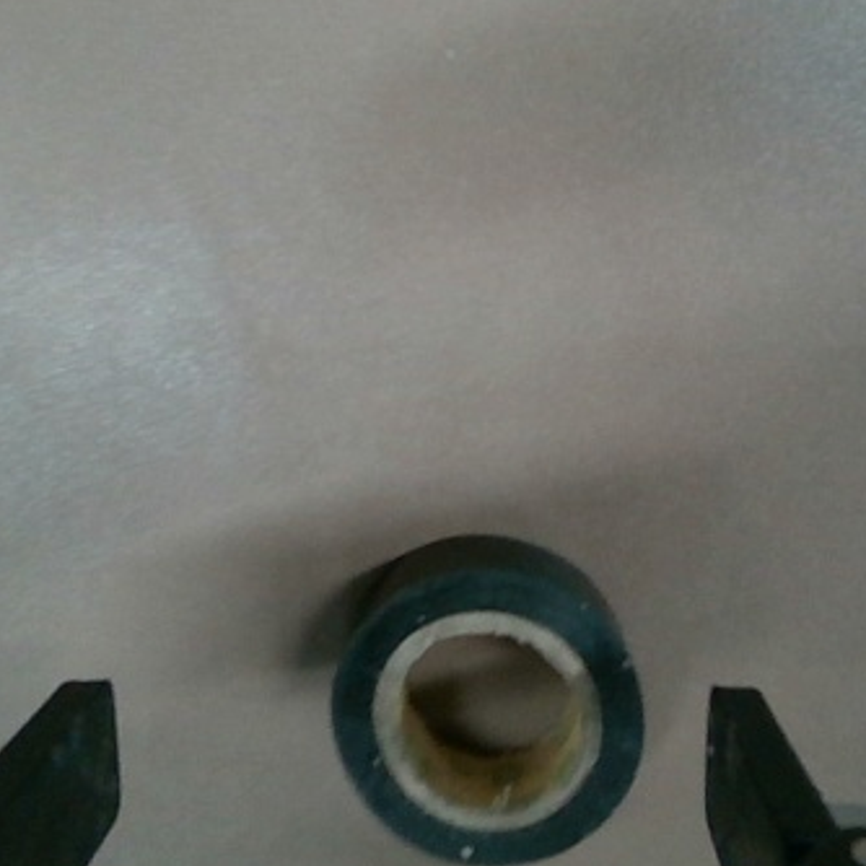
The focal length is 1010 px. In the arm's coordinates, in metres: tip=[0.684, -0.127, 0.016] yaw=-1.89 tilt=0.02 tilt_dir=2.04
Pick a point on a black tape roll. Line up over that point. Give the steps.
Black tape roll: at (488, 701)
Spot straight below the gripper: (411, 751)
Offset right in the picture ≈ 0.013 m
Offset up in the picture ≈ 0.002 m
Picture right, in the arm's axes = (cos(yaw), sin(yaw)) = (cos(-1.89), sin(-1.89)) = (-0.314, -0.949)
Picture up, in the arm's axes = (-sin(yaw), cos(yaw)) = (0.949, -0.314)
Move = offset right × picture right + offset up × picture up = 0.013 × (-0.314, -0.949) + 0.002 × (0.949, -0.314) = (-0.002, -0.013) m
Target = tip + move = (0.684, -0.127) + (-0.002, -0.013) = (0.682, -0.140) m
Length of the move = √((-0.002)² + (-0.013)²) = 0.013 m
Lined up before moving (within 0.02 m)? 0.013 < 0.02, so yes
